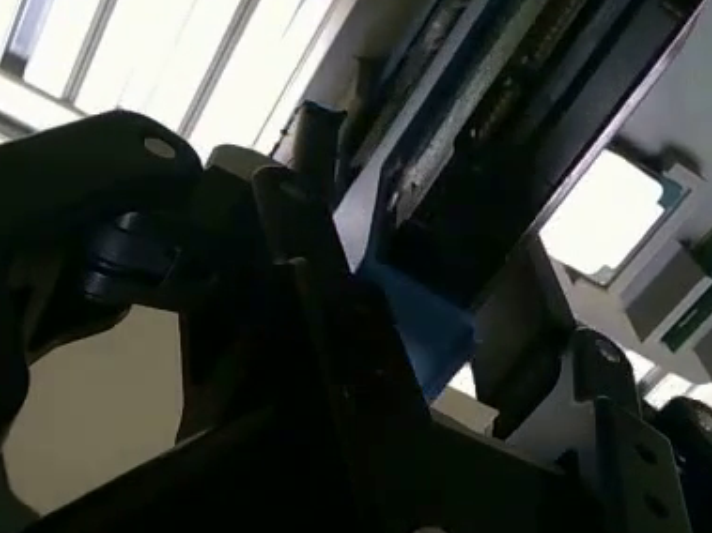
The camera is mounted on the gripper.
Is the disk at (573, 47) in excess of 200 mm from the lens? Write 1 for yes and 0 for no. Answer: 0
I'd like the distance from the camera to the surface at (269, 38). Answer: Its depth is about 250 mm.
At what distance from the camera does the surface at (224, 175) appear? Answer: 117 mm.
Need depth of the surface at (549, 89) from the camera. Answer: Roughly 97 mm from the viewpoint.
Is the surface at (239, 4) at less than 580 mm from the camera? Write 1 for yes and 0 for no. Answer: 1
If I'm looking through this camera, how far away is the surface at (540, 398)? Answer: It's 116 mm away.
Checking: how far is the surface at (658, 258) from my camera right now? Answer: Its depth is about 273 mm.
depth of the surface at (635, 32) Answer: 91 mm from the camera.
